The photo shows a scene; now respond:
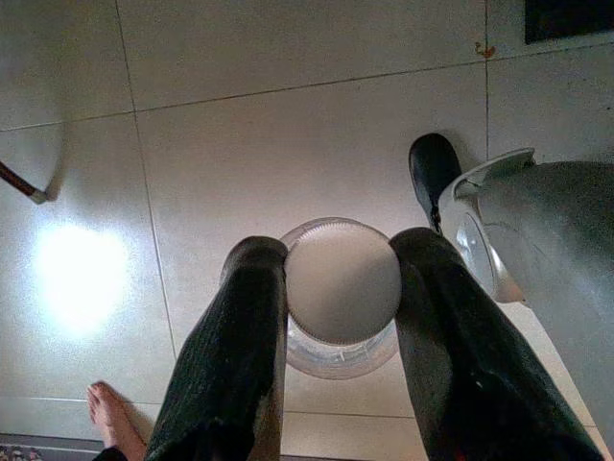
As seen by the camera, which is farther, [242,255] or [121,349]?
[121,349]

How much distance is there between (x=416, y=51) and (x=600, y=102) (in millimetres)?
263

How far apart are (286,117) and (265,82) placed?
0.07m

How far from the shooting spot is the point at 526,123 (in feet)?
1.86

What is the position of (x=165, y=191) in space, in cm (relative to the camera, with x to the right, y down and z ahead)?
(-26.6, -7.6, 72.9)

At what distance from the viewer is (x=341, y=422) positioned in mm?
731

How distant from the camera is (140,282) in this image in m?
0.77

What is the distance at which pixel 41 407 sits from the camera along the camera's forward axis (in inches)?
34.62

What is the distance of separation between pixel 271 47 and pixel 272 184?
21.7cm

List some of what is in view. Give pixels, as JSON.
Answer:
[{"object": "clear jar", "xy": [342, 283]}]

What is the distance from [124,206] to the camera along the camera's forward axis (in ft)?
2.42

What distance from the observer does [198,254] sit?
0.74 m

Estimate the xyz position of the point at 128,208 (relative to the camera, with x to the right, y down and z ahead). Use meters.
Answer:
(-0.340, -0.044, 0.738)

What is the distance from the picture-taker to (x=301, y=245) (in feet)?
0.30

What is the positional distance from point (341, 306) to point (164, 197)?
2.325 feet

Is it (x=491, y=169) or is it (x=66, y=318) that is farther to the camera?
(x=66, y=318)

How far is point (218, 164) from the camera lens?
68.7 cm

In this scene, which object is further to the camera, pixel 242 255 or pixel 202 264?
pixel 202 264
